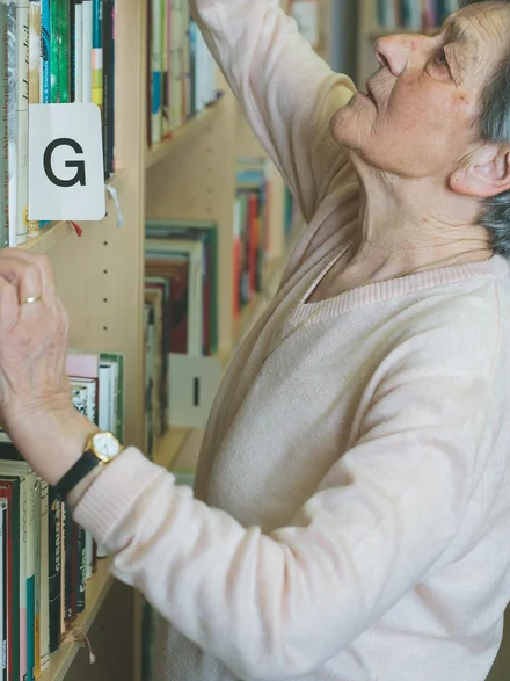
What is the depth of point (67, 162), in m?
1.138
